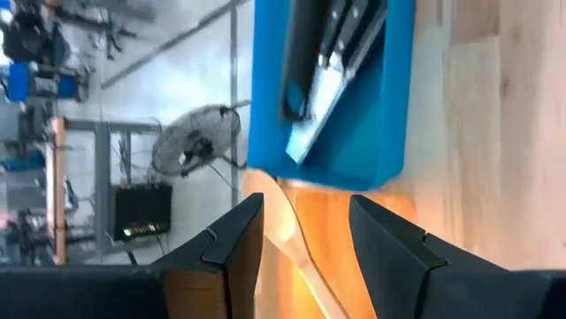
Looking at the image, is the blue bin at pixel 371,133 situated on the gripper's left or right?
right
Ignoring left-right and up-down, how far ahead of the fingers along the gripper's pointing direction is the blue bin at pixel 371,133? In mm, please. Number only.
222
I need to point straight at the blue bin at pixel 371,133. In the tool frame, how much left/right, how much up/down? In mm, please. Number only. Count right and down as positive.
[88, 25]
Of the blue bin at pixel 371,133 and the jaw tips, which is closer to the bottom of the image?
the jaw tips
